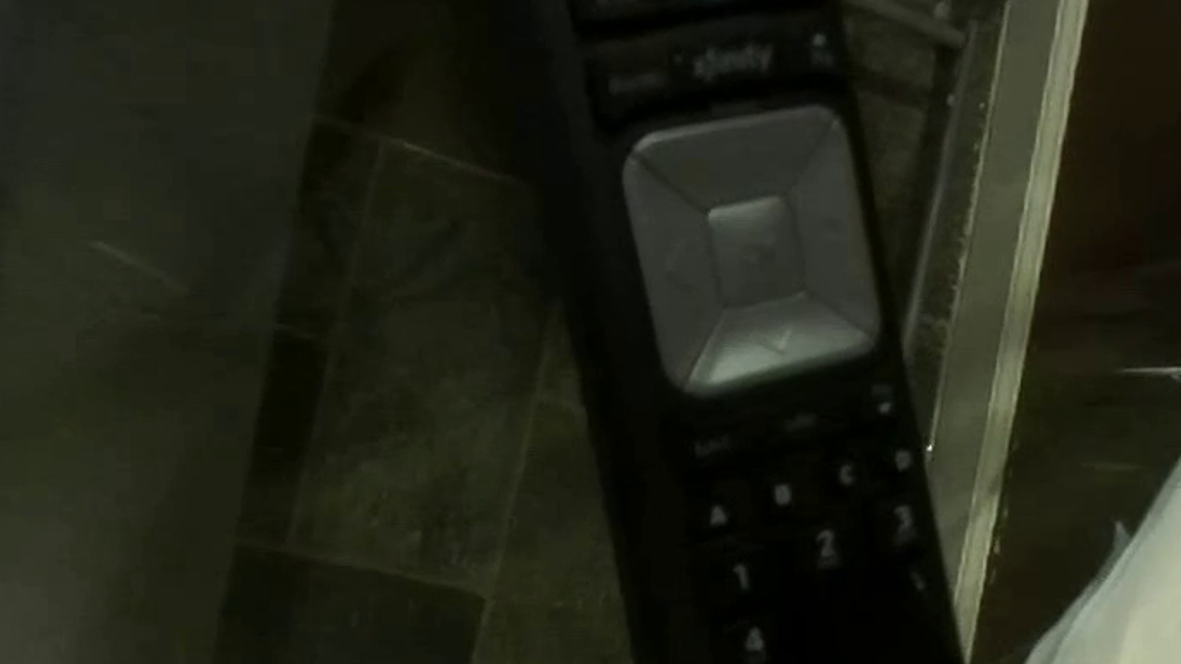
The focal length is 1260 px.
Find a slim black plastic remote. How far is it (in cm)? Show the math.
Pixel: (668, 9)
Edges: (567, 312), (879, 254)
Span in pixels = sqrt((879 - 567)^2 + (312 - 254)^2) = 317 px
True span ≈ 4.4 cm
Depth = focal length * true span / span in pixels = 1260 * 4.4 / 317 = 17.5 cm
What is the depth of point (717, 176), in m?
0.165
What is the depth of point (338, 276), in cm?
17.7
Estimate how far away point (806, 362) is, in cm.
17.4
